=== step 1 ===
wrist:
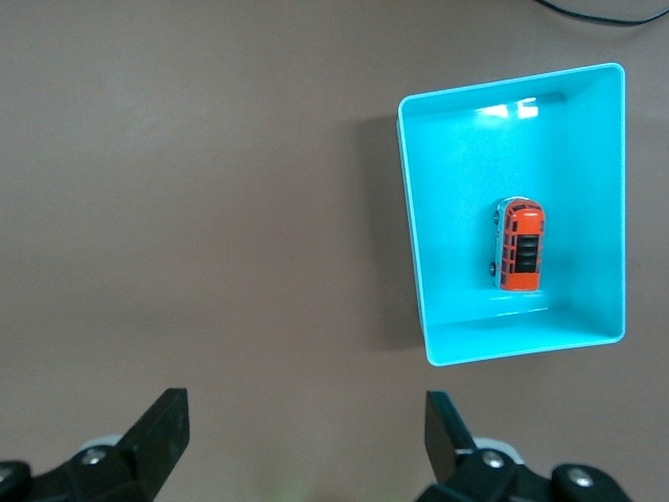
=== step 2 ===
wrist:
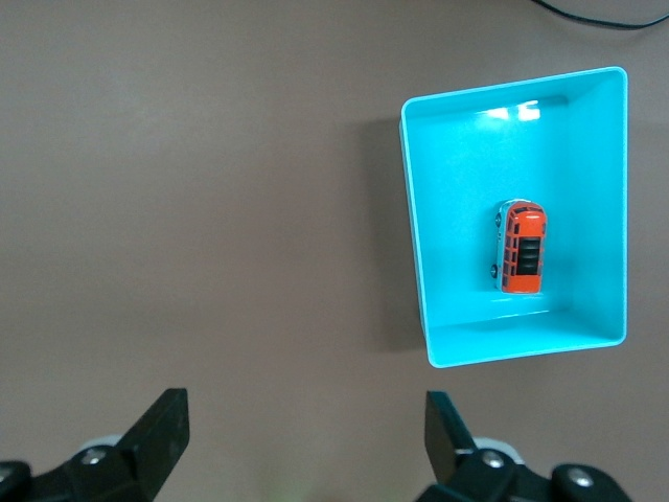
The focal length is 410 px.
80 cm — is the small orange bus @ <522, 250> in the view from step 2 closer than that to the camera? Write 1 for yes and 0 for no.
1
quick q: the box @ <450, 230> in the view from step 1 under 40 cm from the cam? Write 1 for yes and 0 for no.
0
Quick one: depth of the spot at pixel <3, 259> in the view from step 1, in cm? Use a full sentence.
The spot at pixel <3, 259> in the view from step 1 sits about 58.7 cm away.
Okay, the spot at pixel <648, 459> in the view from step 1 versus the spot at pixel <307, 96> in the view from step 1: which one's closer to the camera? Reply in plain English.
Looks like the spot at pixel <307, 96> in the view from step 1.
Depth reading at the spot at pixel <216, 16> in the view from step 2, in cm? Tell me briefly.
Its depth is about 51.4 cm.
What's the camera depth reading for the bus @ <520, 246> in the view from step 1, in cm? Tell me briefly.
Maybe 51.2 cm.
